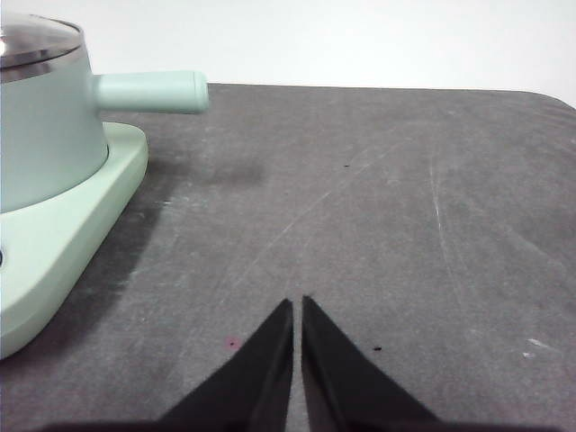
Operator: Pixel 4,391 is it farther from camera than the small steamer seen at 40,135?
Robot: no
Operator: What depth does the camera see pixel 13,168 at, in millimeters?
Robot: Pixel 13,168 sits about 253 mm away.
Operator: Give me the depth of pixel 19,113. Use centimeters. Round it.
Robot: 24 cm from the camera.
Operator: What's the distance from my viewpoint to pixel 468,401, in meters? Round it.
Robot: Roughly 0.23 m.
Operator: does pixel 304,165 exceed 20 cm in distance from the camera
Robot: yes
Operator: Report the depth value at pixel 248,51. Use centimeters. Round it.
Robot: The camera is 67 cm from pixel 248,51.
